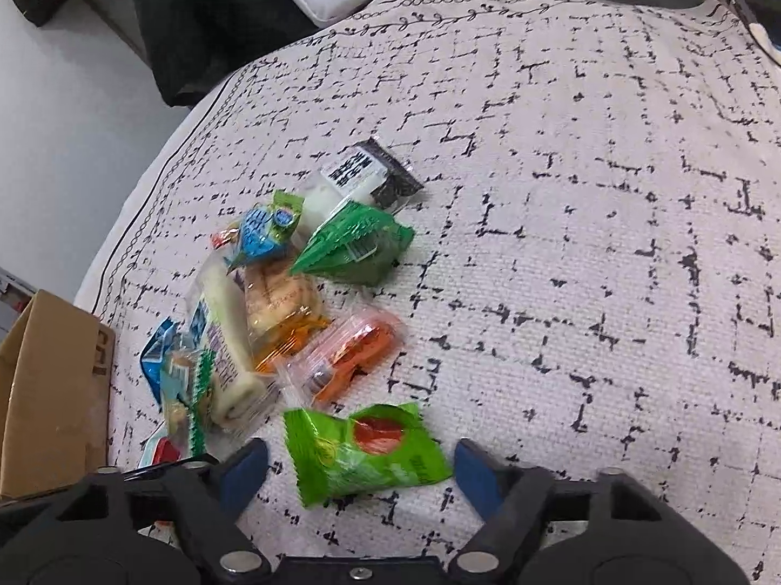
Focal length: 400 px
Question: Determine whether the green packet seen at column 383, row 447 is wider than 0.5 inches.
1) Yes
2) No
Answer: 1

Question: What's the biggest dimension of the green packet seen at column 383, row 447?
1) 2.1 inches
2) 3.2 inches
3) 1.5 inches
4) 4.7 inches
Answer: 1

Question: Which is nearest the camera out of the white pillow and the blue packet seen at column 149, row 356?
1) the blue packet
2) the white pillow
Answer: 1

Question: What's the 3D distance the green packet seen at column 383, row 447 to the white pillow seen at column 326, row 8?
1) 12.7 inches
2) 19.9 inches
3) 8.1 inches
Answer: 2

